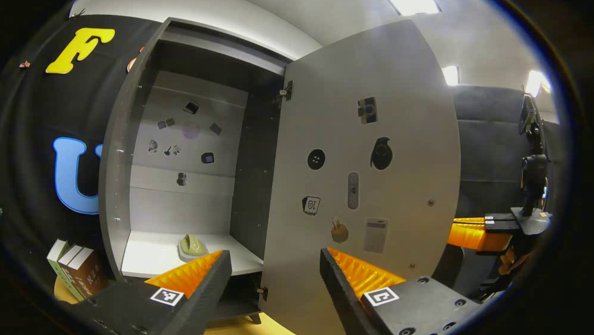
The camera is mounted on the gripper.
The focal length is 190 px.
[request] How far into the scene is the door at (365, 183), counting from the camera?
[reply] roughly 0.274 m
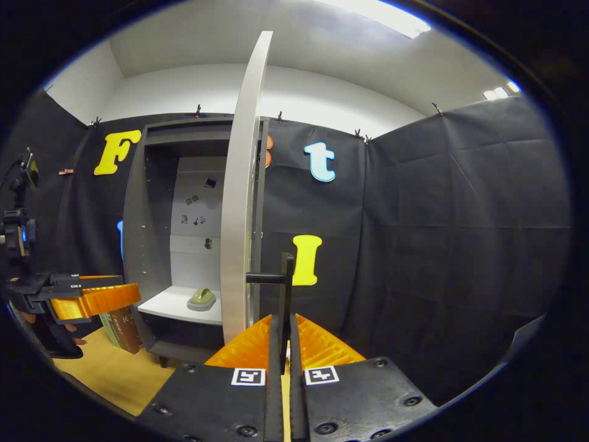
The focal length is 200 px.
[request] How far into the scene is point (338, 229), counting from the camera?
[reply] roughly 0.999 m
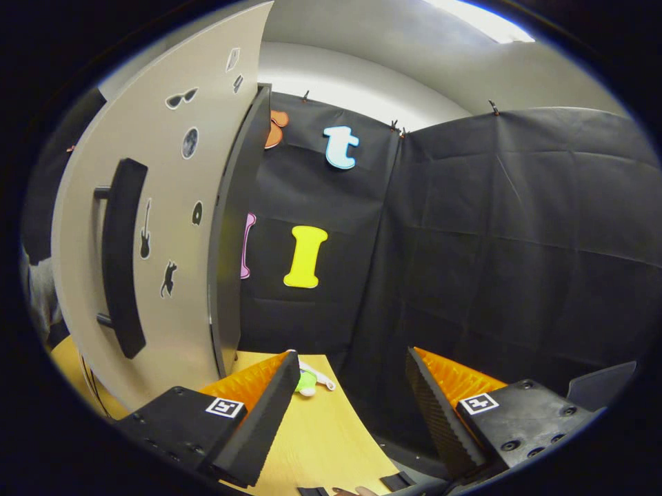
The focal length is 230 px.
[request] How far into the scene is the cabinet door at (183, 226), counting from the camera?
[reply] roughly 0.240 m
